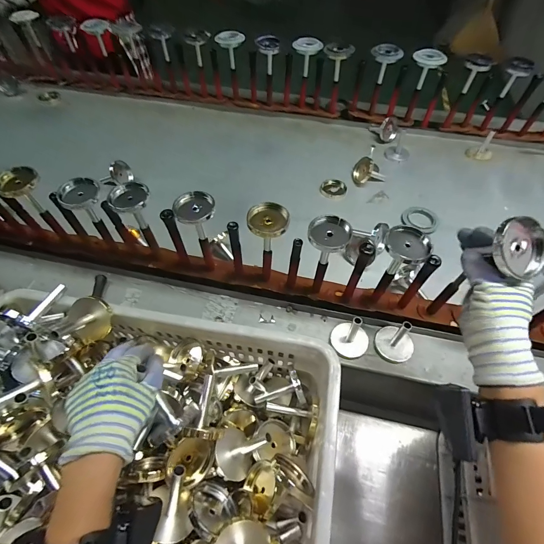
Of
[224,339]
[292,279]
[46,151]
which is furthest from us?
[46,151]

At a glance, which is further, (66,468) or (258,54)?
(258,54)

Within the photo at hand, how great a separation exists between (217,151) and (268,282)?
1.576 feet

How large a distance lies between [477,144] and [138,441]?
3.513 ft

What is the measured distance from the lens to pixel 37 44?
102.3 cm

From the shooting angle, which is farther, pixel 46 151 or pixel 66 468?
pixel 46 151

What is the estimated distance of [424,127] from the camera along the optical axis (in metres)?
0.906

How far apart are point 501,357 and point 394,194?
0.546m

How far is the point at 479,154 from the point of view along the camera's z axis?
850 millimetres

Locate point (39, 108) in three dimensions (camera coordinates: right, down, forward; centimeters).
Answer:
(-83.5, -58.9, 111.9)

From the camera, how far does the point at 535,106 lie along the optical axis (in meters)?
0.800

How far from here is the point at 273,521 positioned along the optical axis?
1.403 feet

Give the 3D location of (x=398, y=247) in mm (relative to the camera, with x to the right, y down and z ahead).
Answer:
(176, -34, 434)

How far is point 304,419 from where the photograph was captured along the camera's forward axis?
0.496m

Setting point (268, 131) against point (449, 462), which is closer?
point (449, 462)

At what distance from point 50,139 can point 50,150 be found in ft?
0.133

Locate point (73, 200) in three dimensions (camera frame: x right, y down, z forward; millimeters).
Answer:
(-335, -120, 526)

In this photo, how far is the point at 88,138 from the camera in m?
1.196

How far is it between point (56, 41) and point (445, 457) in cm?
157.3

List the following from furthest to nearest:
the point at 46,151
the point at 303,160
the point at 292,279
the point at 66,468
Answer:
1. the point at 46,151
2. the point at 303,160
3. the point at 292,279
4. the point at 66,468

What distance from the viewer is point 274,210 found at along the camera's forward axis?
47.6 centimetres

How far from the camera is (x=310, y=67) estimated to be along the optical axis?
865 mm

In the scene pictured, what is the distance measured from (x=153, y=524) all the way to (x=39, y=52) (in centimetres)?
142.0
